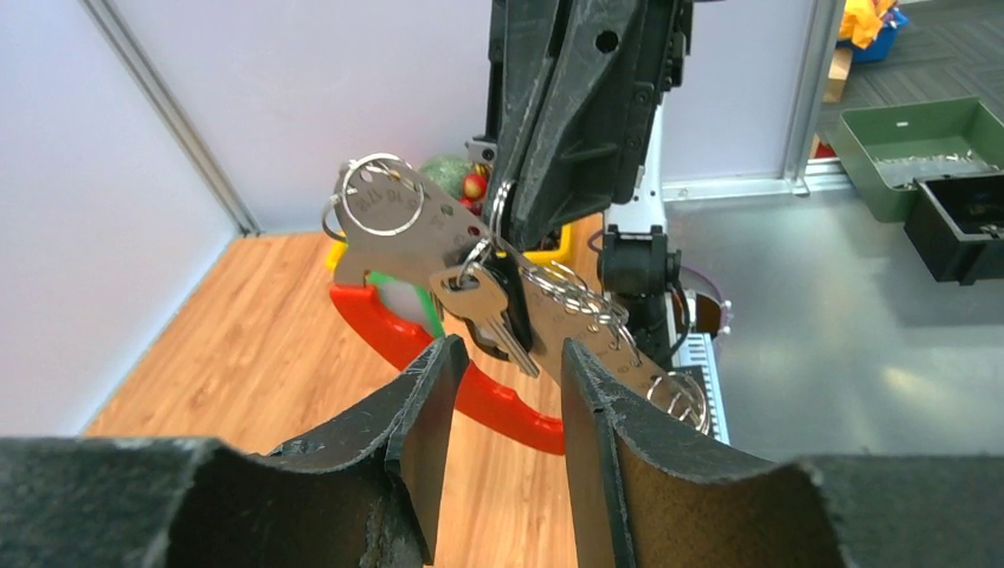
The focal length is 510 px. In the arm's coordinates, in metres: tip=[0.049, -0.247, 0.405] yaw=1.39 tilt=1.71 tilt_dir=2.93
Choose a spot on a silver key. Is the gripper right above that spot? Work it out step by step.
Silver key: at (471, 296)
Going straight down, the gripper lands: below the image
Error right in the image ≈ -0.010 m
Error up in the image ≈ 0.016 m
Image right, in the arm's axes = (cos(yaw), sin(yaw)) = (cos(1.39), sin(1.39)) = (0.180, 0.984)
Image up, in the arm's axes = (-sin(yaw), cos(yaw)) = (-0.984, 0.180)
Move = error right · image right + error up · image up = -0.010 · (0.180, 0.984) + 0.016 · (-0.984, 0.180) = (-0.018, -0.007) m
Target = tip + move = (0.049, -0.247) + (-0.018, -0.007) = (0.031, -0.254) m
Length of the move = √((-0.018)² + (-0.007)²) = 0.019 m
Lined up (within 0.02 m)? 0.019 < 0.02, so yes
